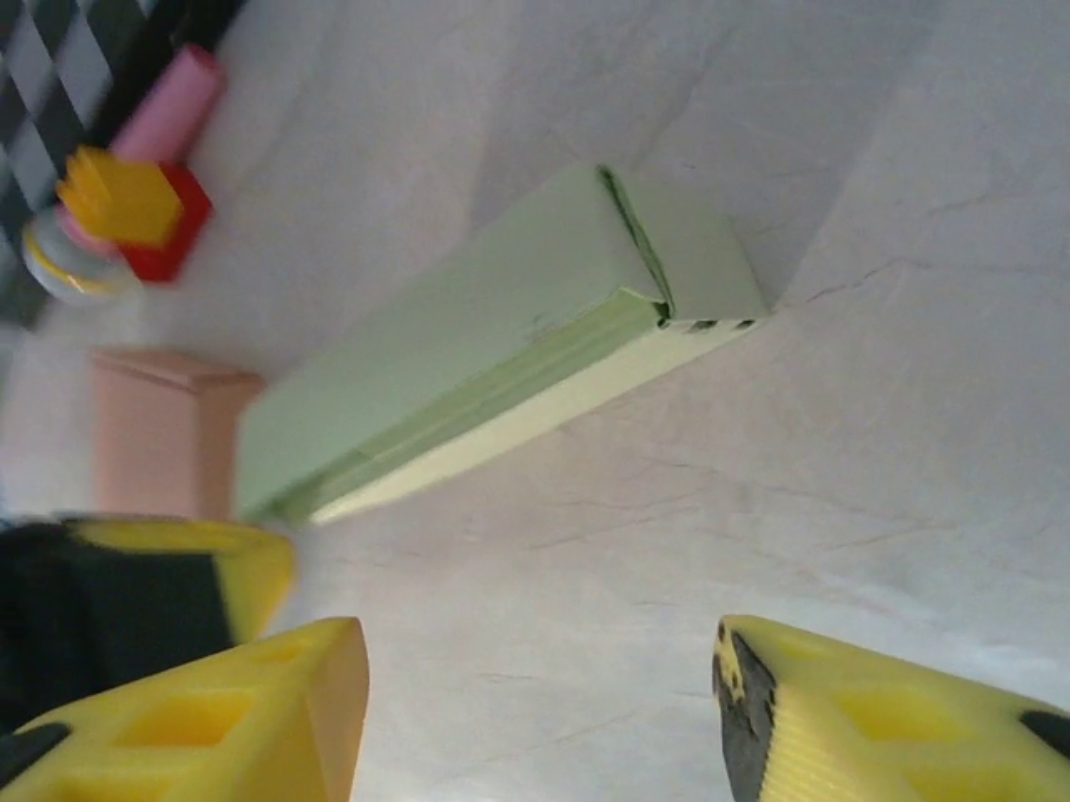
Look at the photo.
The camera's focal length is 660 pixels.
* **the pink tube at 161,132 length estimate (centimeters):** 6.9
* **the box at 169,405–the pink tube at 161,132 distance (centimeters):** 14.8
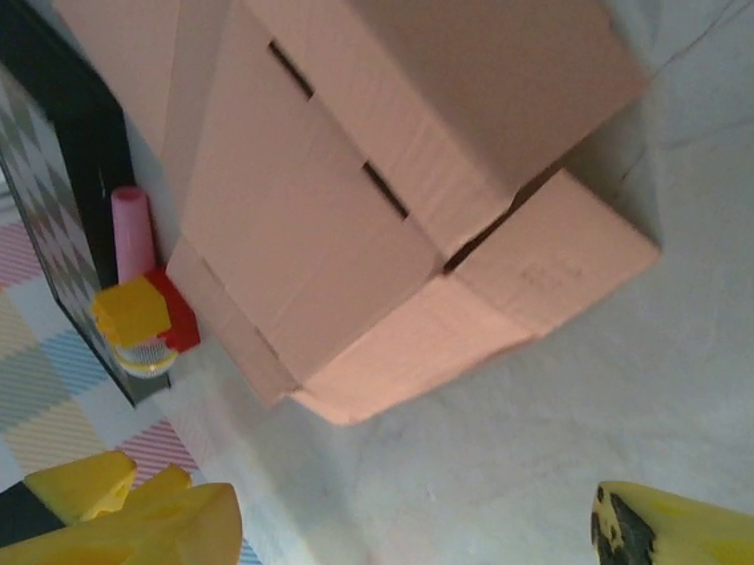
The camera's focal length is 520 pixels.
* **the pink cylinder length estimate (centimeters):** 6.8
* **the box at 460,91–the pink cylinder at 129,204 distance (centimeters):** 31.3
